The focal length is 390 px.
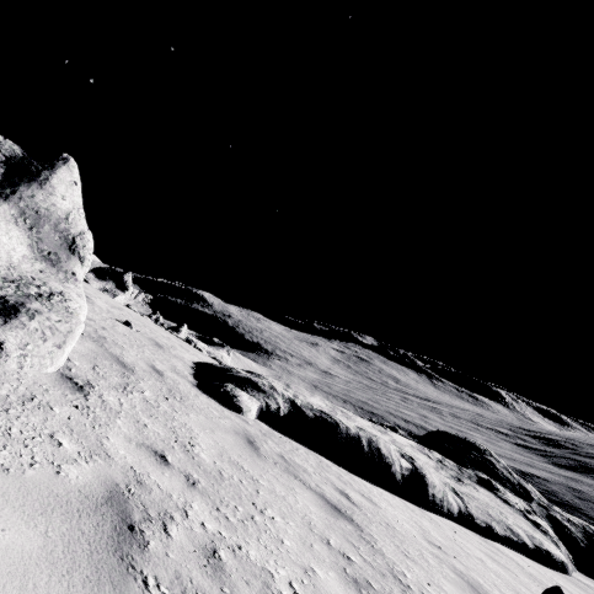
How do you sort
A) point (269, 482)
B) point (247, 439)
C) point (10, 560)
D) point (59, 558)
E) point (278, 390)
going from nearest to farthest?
point (10, 560), point (59, 558), point (269, 482), point (247, 439), point (278, 390)

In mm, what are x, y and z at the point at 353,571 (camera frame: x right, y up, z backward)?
(576, -2880, -4069)

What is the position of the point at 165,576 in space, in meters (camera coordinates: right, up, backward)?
(-0.83, -1.75, -2.34)

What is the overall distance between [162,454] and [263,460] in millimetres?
2332

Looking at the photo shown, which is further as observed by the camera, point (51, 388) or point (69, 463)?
point (51, 388)

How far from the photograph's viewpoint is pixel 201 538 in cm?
298

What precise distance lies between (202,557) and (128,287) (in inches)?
1071

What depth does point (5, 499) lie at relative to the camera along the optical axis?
6.96 feet

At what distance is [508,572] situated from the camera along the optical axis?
8.59m

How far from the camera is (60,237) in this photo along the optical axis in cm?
571

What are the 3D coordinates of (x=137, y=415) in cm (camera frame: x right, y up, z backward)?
(-195, -144, -460)

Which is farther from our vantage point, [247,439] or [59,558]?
[247,439]

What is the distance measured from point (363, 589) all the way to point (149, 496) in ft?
7.67

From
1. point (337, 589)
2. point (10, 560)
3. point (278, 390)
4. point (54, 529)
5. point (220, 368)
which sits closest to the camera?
point (10, 560)

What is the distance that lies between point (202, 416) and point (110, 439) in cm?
278

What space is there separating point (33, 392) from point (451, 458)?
2193 cm

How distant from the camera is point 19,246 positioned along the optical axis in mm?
5089

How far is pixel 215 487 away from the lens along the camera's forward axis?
13.1 feet

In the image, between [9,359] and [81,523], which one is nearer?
[81,523]

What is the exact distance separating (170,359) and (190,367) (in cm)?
97

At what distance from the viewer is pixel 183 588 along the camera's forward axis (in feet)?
7.69

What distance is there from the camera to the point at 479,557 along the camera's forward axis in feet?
27.2

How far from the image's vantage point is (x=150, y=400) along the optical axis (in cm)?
546
